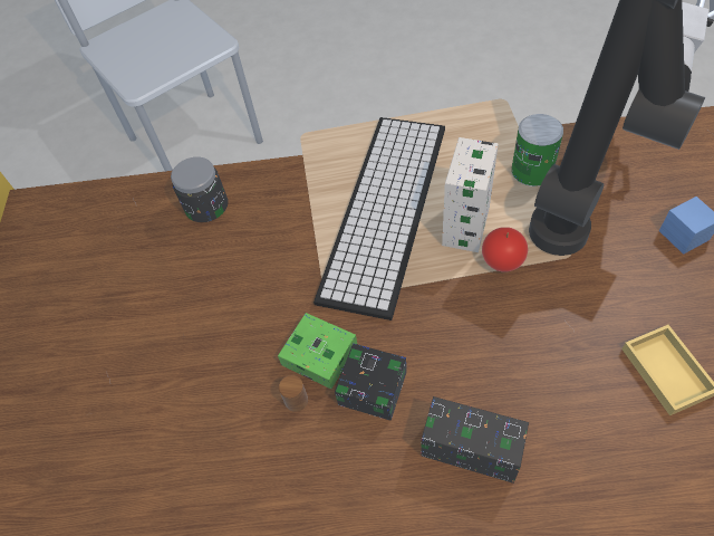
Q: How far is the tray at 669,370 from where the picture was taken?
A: 93.2 cm
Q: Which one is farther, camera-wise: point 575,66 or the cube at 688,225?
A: Point 575,66
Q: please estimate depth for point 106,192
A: 122.7 cm
